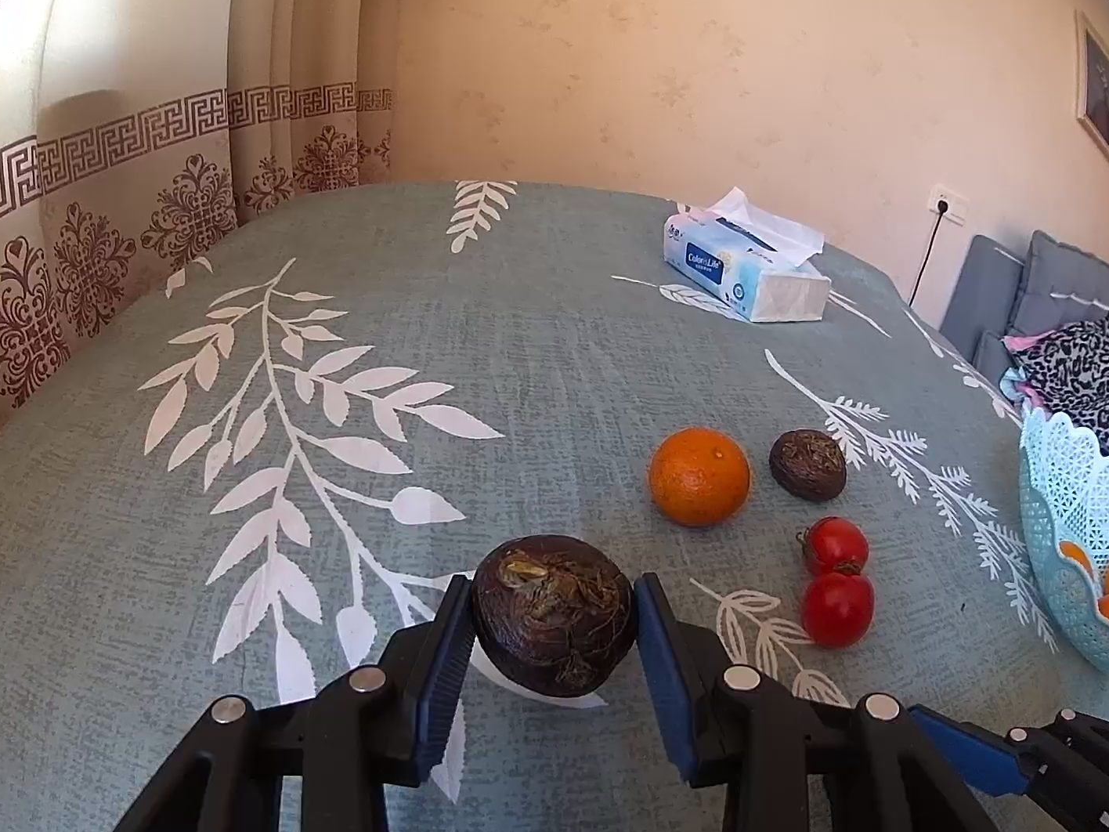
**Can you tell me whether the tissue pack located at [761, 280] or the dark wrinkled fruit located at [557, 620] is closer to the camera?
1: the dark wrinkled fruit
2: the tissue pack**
1

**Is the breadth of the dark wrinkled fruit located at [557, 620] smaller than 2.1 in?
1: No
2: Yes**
2

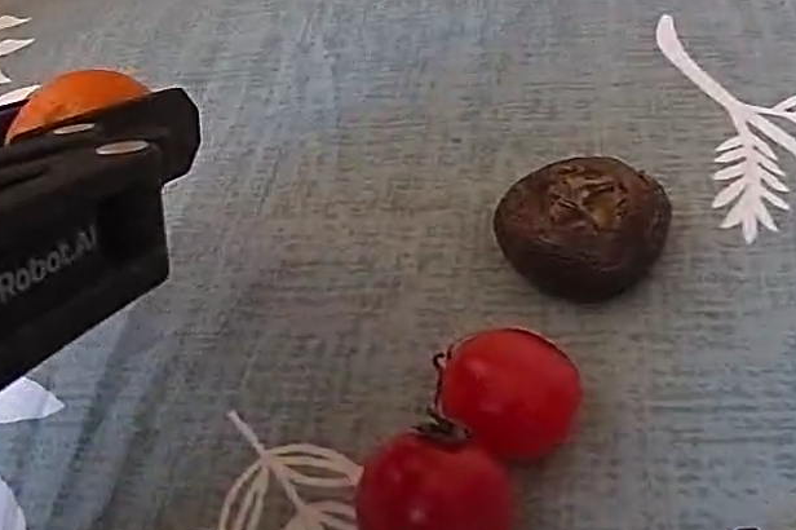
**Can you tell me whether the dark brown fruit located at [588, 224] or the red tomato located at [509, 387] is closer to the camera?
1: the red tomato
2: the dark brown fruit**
1

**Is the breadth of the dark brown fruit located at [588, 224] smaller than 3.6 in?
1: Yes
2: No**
1

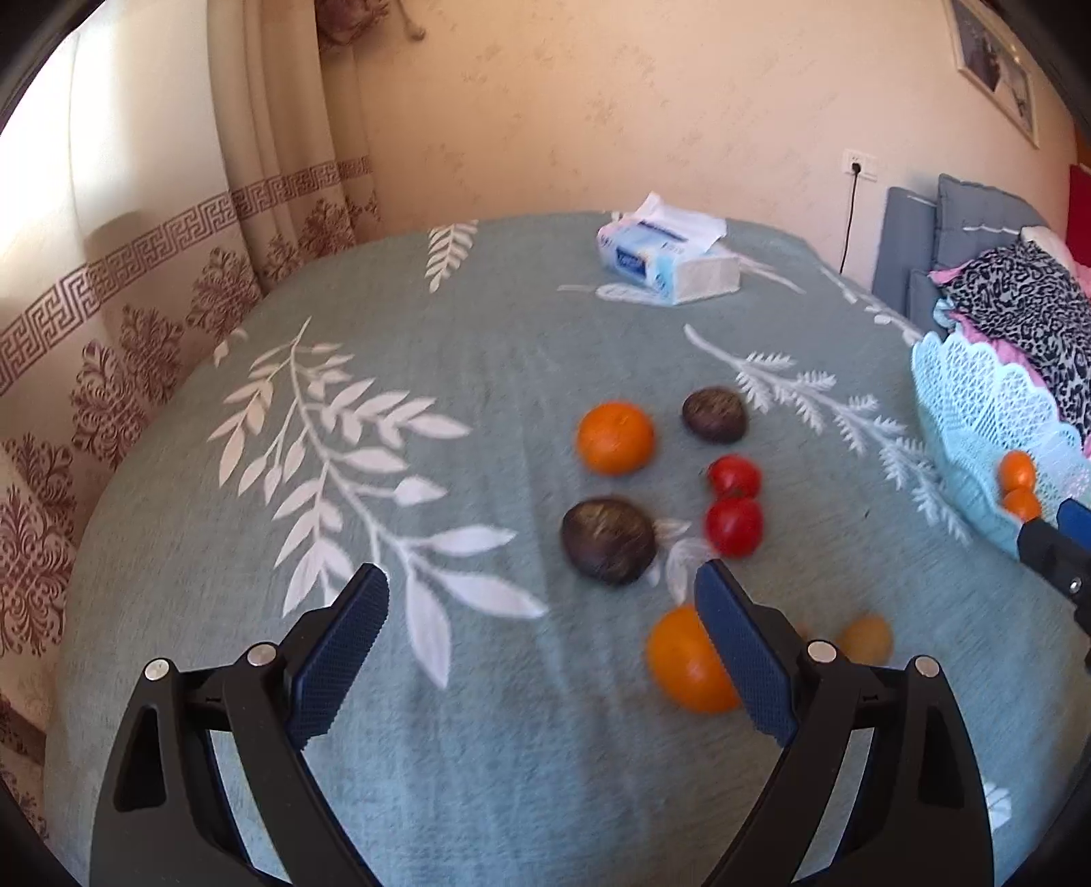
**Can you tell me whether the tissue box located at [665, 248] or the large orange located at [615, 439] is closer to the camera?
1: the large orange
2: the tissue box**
1

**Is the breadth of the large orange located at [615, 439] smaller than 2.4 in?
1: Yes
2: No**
1

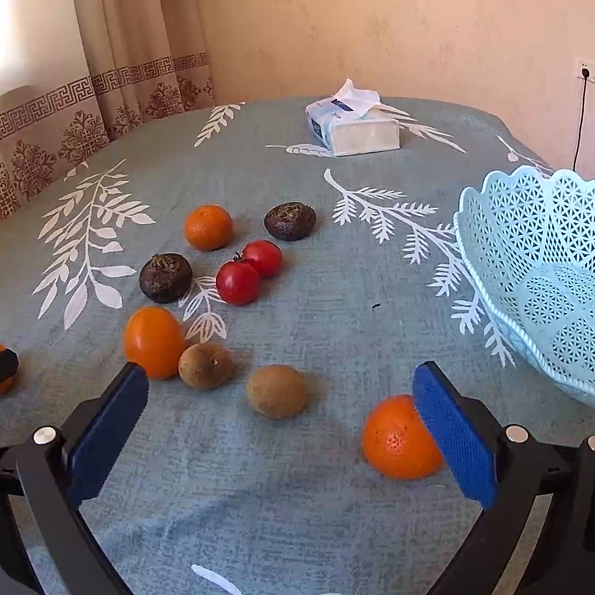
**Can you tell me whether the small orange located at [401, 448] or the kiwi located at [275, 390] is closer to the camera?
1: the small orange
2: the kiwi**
1

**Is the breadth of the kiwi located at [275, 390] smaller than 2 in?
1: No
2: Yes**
2

